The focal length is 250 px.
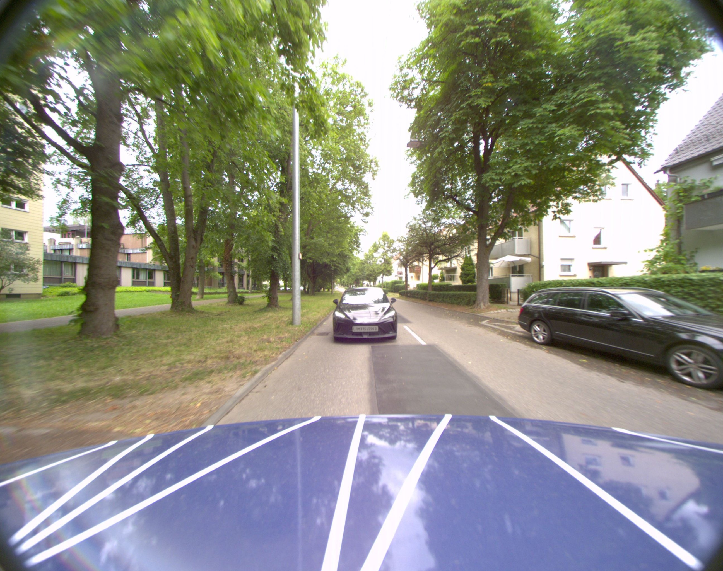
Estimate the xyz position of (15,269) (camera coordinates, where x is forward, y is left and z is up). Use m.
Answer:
(17.98, 24.59, 1.34)

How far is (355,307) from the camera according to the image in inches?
349

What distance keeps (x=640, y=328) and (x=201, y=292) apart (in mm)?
30799

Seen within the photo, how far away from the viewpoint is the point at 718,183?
1005 centimetres

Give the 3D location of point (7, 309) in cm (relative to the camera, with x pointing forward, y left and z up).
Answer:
(1428, 1999, -118)

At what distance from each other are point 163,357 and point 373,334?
15.8 ft

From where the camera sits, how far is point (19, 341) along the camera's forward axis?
6.81 metres

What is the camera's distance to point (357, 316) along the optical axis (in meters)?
7.53

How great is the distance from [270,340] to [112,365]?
3.08 m

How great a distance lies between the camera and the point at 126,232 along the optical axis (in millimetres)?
41714

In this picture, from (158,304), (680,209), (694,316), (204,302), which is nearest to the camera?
(694,316)

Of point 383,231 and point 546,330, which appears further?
point 383,231

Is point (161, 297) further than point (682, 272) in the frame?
Yes

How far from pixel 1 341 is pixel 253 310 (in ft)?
32.8

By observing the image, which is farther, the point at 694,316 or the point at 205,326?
the point at 205,326

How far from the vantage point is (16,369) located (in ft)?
15.3

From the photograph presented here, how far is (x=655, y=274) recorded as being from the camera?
34.9 feet

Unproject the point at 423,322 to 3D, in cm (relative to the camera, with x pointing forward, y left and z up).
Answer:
(1162, -275, -154)

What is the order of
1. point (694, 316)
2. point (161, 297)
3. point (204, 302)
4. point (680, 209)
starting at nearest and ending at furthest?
1. point (694, 316)
2. point (680, 209)
3. point (204, 302)
4. point (161, 297)

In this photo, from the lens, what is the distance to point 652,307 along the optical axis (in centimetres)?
482

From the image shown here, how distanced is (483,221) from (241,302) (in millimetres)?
16500

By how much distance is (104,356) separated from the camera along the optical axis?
547cm

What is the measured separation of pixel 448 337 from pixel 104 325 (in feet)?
30.6
